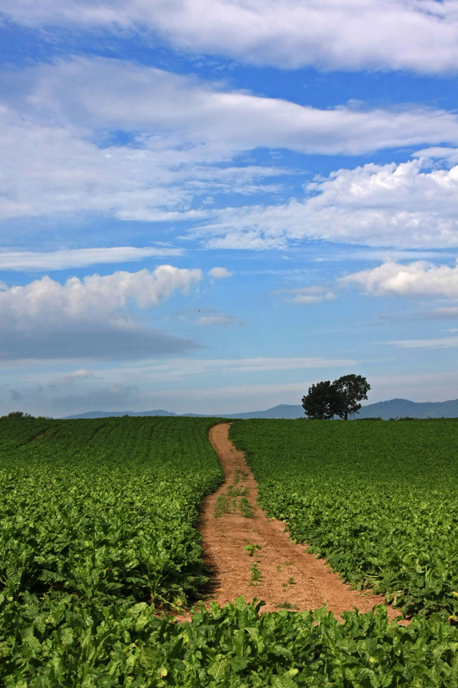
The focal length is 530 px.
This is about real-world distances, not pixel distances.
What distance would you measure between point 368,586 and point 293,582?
1.59m

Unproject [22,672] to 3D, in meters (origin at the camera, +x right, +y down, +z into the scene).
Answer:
(-2.32, 3.69, 5.98)

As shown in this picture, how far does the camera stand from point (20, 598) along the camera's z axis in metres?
9.16

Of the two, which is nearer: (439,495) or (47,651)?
(47,651)

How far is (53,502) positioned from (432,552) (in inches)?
423

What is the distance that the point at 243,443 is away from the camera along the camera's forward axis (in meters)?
56.2

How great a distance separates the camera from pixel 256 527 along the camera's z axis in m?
18.2

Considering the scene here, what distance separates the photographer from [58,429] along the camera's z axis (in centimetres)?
7065

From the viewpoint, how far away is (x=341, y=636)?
657 centimetres

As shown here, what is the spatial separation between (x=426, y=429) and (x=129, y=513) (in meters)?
59.9

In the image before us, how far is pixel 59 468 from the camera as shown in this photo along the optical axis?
113ft

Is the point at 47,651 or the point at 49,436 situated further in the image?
the point at 49,436

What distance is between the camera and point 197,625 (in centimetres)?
685

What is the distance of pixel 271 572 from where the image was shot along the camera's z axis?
501 inches

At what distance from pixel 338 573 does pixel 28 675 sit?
8073mm

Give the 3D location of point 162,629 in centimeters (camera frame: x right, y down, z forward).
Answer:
(-87, 371, 692)

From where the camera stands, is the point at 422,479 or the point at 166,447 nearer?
the point at 422,479

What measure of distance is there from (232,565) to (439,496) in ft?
40.7

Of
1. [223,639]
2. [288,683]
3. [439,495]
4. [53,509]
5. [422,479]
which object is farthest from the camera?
[422,479]

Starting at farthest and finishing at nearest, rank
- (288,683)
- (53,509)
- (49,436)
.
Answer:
1. (49,436)
2. (53,509)
3. (288,683)

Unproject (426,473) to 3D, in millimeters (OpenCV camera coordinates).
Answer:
(14478, 9544, 39162)

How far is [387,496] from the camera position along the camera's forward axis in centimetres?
2036

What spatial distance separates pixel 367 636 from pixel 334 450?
46.8m
